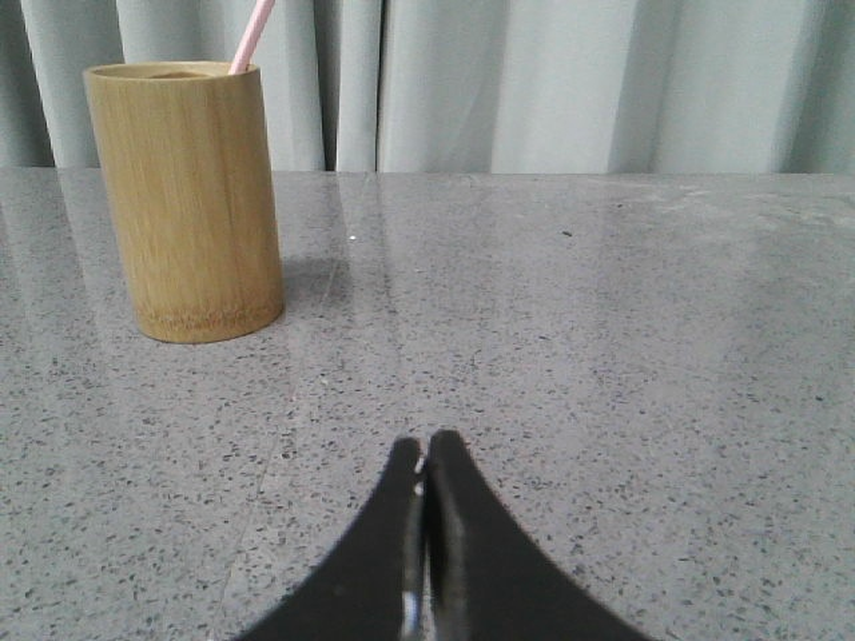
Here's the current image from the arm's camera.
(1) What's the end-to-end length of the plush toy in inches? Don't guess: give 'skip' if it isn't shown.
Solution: skip
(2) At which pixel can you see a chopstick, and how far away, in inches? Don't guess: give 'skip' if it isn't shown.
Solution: [251, 35], 13.1 in
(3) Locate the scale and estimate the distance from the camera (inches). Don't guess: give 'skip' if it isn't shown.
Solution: skip
